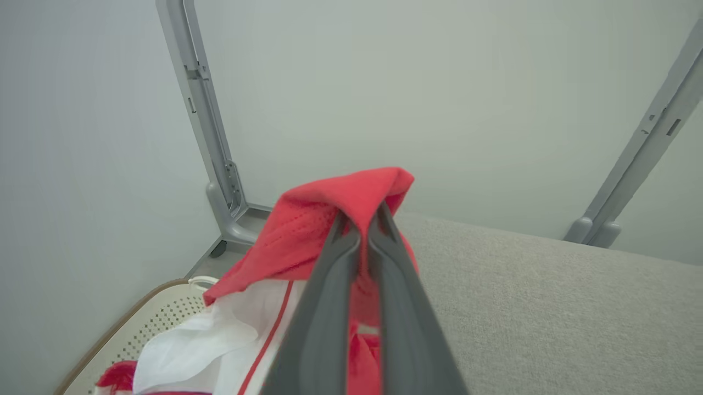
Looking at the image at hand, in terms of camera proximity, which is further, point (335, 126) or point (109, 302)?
point (335, 126)

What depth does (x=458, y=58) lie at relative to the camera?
0.525 m

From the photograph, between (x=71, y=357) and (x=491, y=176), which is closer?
(x=71, y=357)

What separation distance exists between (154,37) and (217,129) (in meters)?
0.313

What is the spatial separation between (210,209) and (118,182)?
0.270 meters

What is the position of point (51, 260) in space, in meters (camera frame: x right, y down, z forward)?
(-0.447, 0.107, 0.377)

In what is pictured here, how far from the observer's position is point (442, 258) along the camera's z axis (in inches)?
14.17

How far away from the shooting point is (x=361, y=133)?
0.668 meters

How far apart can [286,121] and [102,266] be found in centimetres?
48.2

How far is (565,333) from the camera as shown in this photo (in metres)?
0.270

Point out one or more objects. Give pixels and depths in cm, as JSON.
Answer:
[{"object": "perforated white basket", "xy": [159, 319], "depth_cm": 56.9}]

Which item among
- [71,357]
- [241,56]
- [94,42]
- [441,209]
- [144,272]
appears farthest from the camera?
[441,209]

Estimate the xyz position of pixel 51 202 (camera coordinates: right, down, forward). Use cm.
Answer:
(-43.3, 2.0, 36.8)

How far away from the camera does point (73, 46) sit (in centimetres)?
35.9

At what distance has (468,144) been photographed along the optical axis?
0.614 m

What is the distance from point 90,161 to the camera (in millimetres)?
411

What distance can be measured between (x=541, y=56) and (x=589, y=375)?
0.508 meters

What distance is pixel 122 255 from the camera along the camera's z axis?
49.5 centimetres
